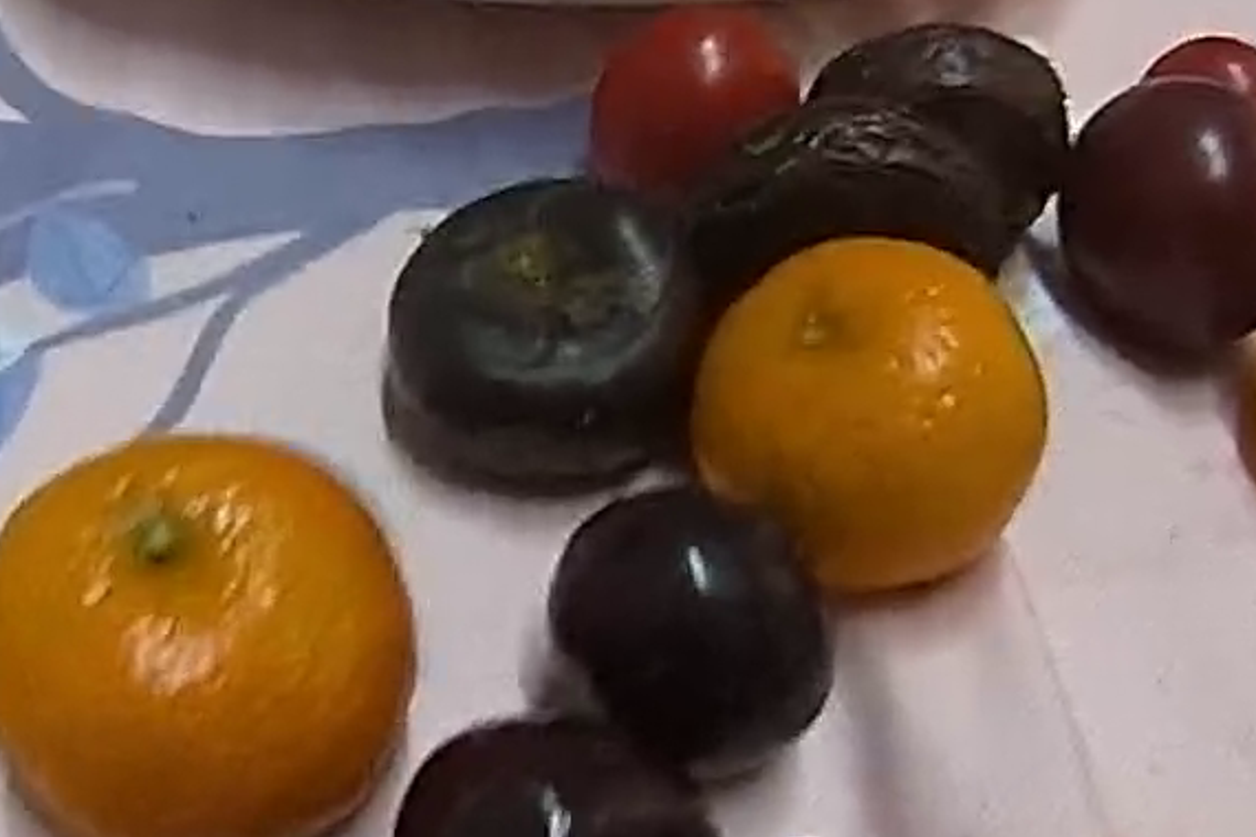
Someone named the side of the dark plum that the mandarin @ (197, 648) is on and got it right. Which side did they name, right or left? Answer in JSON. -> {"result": "left"}
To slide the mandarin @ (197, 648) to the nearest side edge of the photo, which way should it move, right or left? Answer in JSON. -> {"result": "left"}
